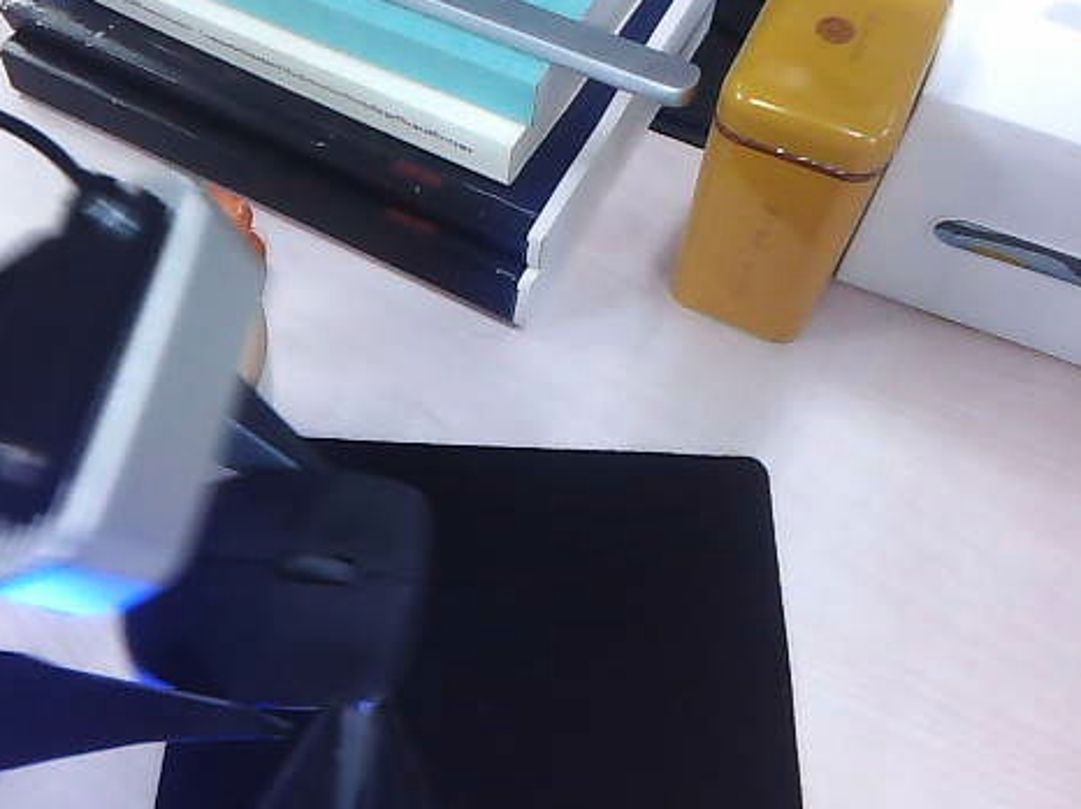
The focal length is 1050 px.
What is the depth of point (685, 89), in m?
0.401
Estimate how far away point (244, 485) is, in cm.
27.3
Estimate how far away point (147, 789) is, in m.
0.373
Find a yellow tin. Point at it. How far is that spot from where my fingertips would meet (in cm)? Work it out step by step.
Where the fingertips would meet: pixel (355, 715), depth ≈ 9.6 cm
Yellow tin: pixel (824, 77), depth ≈ 35.7 cm
Ahead = object depth − fingertip depth = 35.7 − 9.6 = 26.1 cm
Right of the fingertips ≈ 13.4 cm
Down from the fingertips ≈ -11.4 cm
Distance = √(ahead² + right² + down²) = √(26.1² + 13.4² + (-11.4)²) = 31.5 cm
